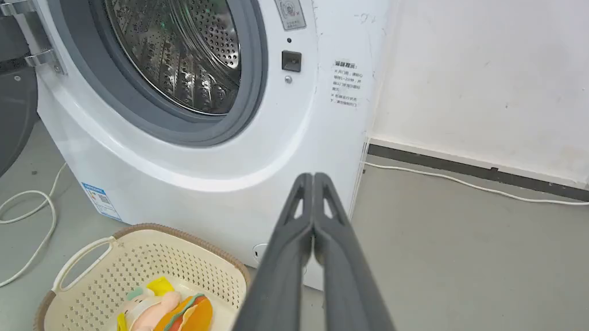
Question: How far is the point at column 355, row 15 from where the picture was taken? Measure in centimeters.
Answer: About 25.2 cm from the camera.

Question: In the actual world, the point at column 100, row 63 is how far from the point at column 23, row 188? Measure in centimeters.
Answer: 67.1 cm or so.

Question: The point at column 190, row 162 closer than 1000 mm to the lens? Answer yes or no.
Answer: yes

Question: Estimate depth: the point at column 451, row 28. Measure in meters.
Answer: The point at column 451, row 28 sits about 0.665 m away.

